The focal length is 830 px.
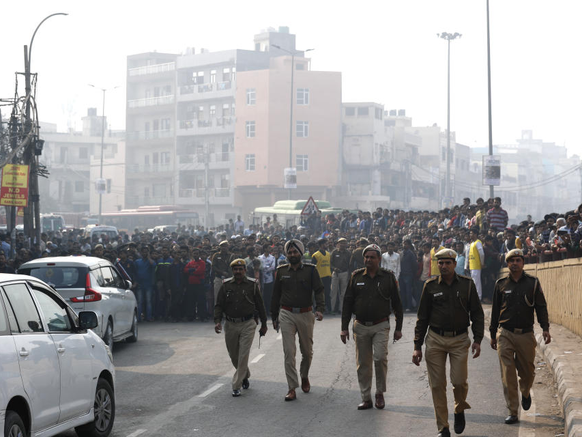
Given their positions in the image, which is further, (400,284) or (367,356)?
(400,284)

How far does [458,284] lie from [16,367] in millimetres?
4310

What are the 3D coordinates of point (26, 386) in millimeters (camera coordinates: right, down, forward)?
(-1956, 1241, 6190)

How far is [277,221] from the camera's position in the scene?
46538 millimetres

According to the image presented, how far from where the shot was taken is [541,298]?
8911mm

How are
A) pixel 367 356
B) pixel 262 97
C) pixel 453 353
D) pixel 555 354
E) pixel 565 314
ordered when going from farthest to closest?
pixel 262 97
pixel 565 314
pixel 555 354
pixel 367 356
pixel 453 353

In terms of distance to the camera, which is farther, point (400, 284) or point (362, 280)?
point (400, 284)

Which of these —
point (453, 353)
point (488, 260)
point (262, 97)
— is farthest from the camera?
point (262, 97)

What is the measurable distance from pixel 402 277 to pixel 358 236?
8.44 meters

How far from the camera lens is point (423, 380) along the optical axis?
11503 millimetres

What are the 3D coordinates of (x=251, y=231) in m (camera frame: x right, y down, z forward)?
(-2.08, 0.70, 43.86)

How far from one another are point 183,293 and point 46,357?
47.3 feet

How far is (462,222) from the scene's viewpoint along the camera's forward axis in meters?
27.2

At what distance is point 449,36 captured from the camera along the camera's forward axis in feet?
241

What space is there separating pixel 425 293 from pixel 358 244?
45.3 feet

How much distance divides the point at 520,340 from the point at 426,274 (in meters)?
13.3

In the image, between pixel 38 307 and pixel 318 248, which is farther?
pixel 318 248

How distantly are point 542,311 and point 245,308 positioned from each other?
12.5 ft

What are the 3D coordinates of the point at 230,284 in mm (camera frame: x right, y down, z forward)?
(-785, 861, 10912)

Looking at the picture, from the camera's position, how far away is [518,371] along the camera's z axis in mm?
9139

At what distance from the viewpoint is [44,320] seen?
22.8ft

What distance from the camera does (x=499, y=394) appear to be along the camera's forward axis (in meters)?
10.3

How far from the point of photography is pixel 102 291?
14132 mm
